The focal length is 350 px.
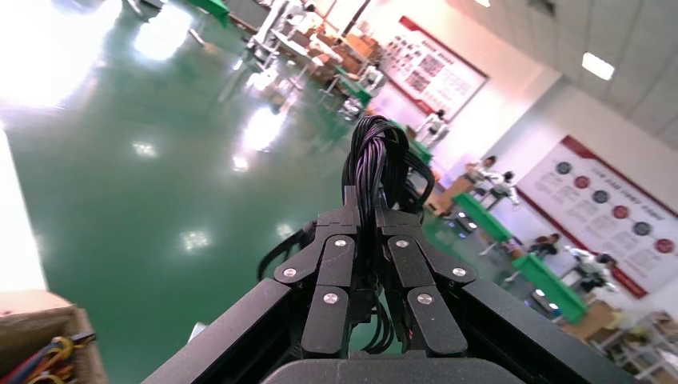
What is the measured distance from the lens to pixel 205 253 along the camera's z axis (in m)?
2.176

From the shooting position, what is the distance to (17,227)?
710mm

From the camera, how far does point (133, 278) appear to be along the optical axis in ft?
5.686

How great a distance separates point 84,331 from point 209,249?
1868 mm

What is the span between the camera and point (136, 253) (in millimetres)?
1858

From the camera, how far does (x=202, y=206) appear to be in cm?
249.1

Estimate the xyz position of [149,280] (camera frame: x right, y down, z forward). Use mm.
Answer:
(-986, 433, 1777)

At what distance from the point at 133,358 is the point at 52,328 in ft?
4.142

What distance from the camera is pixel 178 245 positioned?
2.079 meters

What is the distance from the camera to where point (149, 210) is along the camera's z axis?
214.9cm

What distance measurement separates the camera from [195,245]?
2.170m

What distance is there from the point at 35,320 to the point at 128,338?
1.317m

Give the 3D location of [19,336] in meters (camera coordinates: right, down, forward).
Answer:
(-0.371, 0.162, 0.399)

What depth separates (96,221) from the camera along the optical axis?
1.851 meters

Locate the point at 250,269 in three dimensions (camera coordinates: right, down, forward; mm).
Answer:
(-607, 490, 2332)
